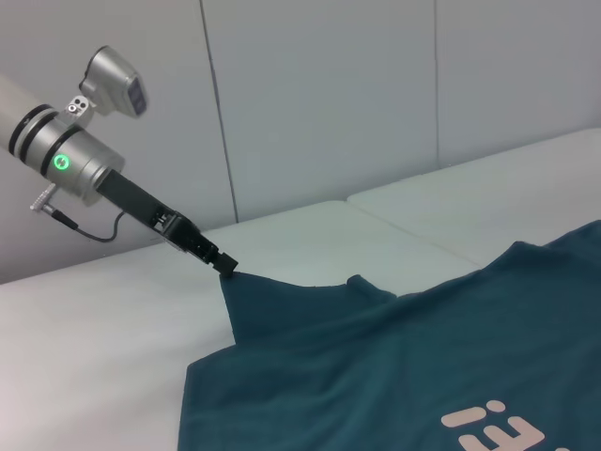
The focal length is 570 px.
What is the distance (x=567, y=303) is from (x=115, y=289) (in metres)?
0.51

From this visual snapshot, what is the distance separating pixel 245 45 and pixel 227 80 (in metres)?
0.06

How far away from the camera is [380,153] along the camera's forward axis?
976 millimetres

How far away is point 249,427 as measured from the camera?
43.7cm

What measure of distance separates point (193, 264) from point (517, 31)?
0.70 metres

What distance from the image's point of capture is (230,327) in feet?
1.93

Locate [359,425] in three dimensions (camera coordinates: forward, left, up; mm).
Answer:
(425, -39, -146)

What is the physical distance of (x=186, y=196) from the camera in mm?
858

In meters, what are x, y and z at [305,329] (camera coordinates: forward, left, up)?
(0.552, 0.001, -0.098)

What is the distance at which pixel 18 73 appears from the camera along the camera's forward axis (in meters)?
0.71

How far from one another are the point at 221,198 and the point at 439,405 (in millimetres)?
533

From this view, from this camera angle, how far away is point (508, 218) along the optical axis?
30.32 inches

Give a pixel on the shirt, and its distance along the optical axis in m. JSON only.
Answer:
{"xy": [414, 366], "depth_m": 0.484}

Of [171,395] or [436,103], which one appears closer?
[171,395]

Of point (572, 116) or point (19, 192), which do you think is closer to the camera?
point (19, 192)

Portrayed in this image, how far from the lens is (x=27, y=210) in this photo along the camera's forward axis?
0.78 metres

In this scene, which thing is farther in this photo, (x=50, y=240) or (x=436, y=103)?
(x=436, y=103)

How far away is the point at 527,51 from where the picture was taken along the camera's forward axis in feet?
3.37
